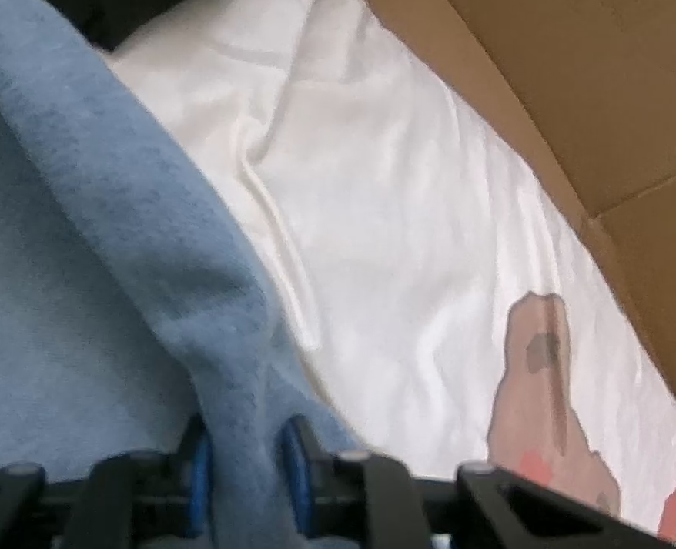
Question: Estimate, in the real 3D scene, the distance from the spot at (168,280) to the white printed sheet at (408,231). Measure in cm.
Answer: 13.2 cm

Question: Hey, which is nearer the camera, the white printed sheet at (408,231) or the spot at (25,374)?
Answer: the spot at (25,374)

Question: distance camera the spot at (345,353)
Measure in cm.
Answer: 19.5 cm

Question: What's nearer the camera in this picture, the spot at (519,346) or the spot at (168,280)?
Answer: the spot at (168,280)

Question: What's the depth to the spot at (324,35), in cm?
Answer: 25.5 cm

